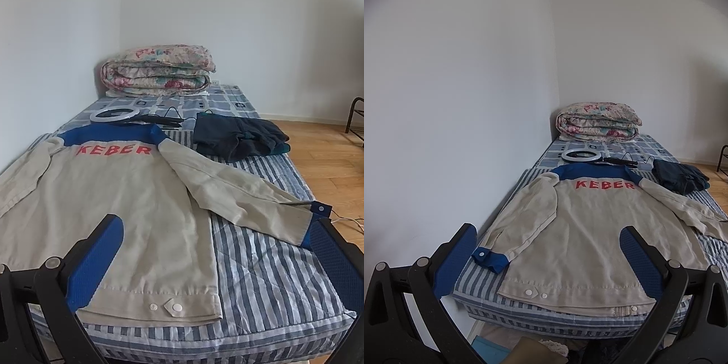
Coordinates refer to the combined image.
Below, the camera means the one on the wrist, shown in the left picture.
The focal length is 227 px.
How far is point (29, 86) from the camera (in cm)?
68.9
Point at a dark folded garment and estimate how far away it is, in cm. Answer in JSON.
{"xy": [238, 138], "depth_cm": 72.1}
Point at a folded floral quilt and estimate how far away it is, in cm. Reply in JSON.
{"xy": [158, 70], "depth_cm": 134.9}
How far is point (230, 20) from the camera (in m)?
1.651
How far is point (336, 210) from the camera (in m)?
0.952
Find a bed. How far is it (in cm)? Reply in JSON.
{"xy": [268, 263], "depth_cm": 36.0}
